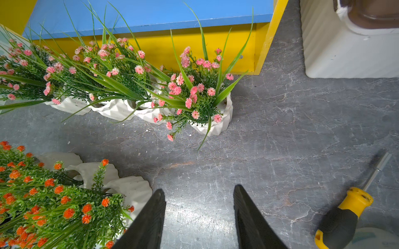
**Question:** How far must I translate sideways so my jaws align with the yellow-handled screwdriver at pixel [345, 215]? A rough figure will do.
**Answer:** 9in right, roughly.

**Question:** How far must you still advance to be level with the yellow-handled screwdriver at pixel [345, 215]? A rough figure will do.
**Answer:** Roughly 3in.

